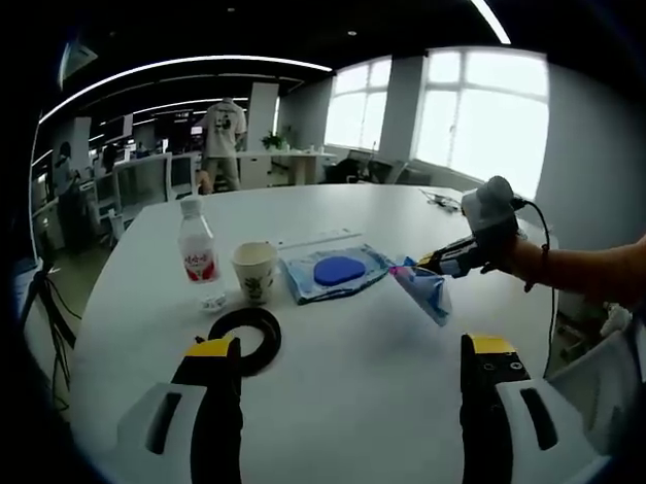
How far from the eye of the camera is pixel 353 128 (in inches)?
140.35

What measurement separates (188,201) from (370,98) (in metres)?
3.846

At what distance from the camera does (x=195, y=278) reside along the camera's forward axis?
26.5 cm

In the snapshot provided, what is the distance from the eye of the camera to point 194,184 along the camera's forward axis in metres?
1.766

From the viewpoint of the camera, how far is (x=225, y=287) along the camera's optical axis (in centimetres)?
35.7

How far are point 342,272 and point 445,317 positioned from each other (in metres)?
0.215

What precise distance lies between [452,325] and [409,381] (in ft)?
0.472

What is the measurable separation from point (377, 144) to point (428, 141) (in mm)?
935

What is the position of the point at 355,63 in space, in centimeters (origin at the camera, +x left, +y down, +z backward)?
(-51.8, -338.7, -307.0)

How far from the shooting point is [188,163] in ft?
5.280

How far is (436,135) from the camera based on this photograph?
7.463 feet

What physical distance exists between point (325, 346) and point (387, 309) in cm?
13.1

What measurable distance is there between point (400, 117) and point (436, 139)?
645 mm

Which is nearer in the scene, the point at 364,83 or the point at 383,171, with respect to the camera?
the point at 383,171

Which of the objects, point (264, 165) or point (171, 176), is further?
point (264, 165)

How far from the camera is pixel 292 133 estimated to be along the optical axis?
5525mm

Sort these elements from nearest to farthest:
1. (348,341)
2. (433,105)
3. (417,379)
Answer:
1. (417,379)
2. (348,341)
3. (433,105)

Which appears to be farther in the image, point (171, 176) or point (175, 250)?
point (171, 176)

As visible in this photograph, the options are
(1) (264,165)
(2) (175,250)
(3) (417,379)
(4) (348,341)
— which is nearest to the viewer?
(3) (417,379)

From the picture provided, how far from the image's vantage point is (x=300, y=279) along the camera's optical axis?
1.260 ft

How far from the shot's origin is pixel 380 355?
0.255 meters

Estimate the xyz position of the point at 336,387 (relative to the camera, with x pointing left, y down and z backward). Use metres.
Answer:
(-0.012, 0.168, -0.212)

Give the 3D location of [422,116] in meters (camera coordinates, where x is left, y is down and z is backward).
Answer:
(-1.300, -1.707, -2.367)
